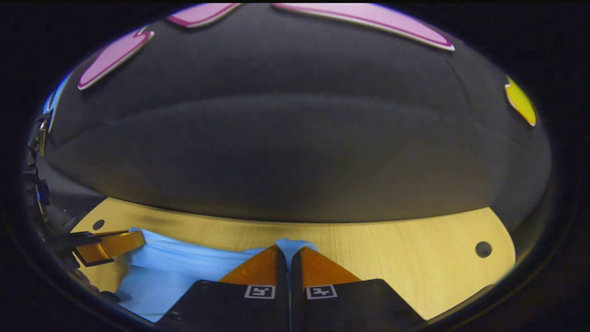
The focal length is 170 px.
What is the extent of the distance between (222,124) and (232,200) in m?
0.143

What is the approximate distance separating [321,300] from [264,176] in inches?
6.11

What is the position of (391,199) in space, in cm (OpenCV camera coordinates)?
(14.5, 5.1, 21.5)

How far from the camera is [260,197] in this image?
22.3cm

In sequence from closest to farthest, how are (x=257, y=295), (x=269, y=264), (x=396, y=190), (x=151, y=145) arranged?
(x=257, y=295) < (x=269, y=264) < (x=151, y=145) < (x=396, y=190)

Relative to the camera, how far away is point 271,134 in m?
0.146

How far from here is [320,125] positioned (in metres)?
0.138

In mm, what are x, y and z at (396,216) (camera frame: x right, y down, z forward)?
(194, 101, 259)

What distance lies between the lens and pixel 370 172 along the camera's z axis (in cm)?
17.6

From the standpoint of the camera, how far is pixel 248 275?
83mm

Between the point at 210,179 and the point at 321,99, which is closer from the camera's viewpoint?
the point at 321,99

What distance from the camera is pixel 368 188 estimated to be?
0.198 m

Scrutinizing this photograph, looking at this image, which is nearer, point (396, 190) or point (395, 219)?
point (396, 190)

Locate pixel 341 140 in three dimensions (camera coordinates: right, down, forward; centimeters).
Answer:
(4.2, -2.7, 14.7)

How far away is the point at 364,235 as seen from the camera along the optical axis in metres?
0.247

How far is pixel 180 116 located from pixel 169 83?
45mm

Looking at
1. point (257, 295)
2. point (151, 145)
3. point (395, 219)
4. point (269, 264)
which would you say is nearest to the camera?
point (257, 295)

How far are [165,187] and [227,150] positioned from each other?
0.170 meters

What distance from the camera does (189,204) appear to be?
25.7 cm

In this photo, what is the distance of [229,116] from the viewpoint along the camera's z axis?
13.1 cm

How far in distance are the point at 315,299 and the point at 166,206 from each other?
0.372 meters

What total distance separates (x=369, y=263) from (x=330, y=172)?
0.560 feet
